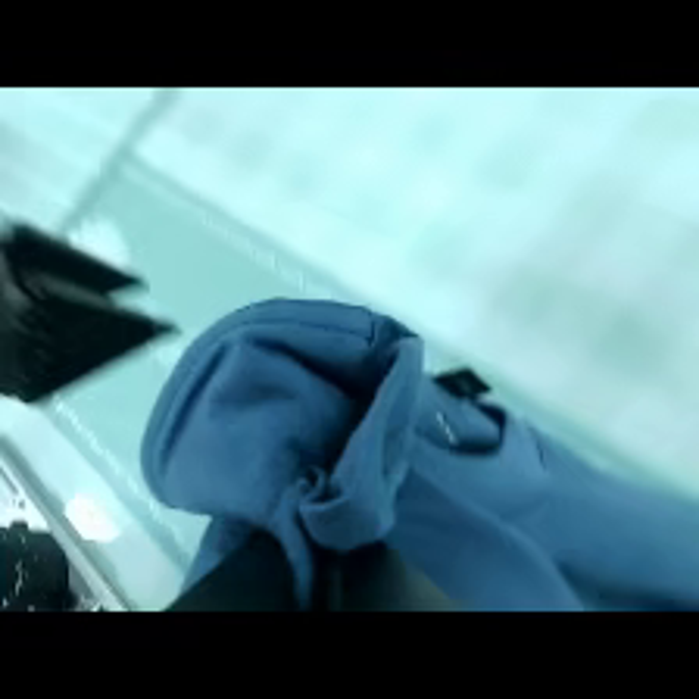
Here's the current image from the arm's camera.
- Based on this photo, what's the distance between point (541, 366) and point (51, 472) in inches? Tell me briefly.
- roughly 18.5 inches
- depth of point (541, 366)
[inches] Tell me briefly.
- Its depth is about 18.6 inches.
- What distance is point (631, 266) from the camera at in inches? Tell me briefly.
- 18.2 inches or so.
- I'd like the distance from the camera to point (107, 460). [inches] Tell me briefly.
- It's about 26.0 inches away.
